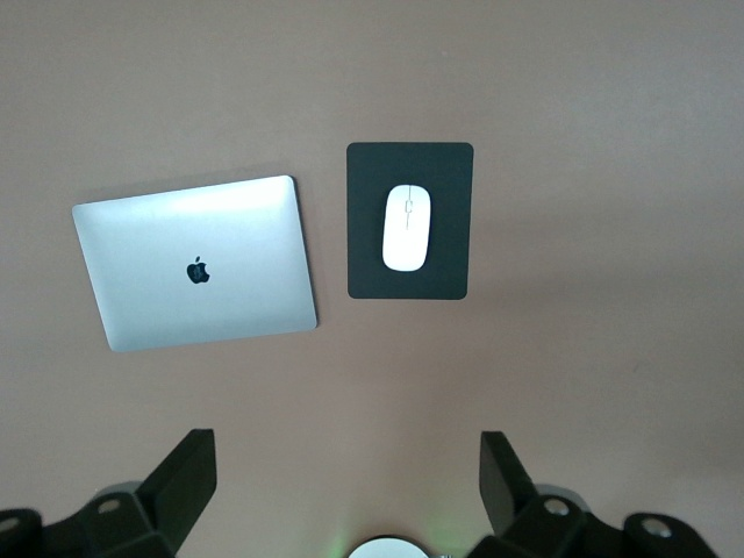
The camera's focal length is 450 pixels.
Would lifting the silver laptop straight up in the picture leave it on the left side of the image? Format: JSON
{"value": "yes"}
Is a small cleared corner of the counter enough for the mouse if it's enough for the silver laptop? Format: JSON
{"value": "yes"}
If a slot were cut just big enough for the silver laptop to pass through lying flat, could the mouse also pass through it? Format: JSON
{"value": "yes"}
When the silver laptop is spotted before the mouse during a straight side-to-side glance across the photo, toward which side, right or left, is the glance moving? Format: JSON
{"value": "right"}
